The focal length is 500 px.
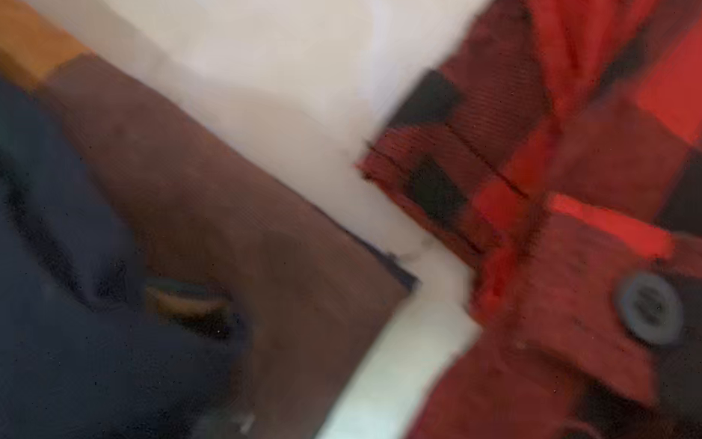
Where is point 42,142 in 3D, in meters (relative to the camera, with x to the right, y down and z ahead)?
(-0.054, -0.014, 0.102)

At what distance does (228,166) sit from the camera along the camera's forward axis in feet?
0.365

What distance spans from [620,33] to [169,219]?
0.095 metres

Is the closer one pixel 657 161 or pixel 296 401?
pixel 657 161

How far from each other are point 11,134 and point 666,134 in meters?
0.118

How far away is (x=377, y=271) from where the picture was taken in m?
0.109

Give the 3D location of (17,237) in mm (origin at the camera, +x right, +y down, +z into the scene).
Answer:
(-50, 2, 90)

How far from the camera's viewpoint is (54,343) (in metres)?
0.085

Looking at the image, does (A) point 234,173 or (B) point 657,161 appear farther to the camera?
(A) point 234,173

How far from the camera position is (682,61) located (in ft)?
0.262

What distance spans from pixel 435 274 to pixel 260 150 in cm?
4.9

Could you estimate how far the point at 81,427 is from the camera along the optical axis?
0.284 ft

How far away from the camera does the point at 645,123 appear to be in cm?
8.3

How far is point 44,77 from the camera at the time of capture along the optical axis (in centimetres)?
10.8

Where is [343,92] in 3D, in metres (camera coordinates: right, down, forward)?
(-0.001, -0.028, 0.118)

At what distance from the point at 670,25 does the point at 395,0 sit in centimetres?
6.1

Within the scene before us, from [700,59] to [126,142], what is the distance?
111 millimetres

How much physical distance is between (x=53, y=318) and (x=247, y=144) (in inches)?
2.02

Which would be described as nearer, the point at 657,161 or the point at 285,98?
the point at 657,161

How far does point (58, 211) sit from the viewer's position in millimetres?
94

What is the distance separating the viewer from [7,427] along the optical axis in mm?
86
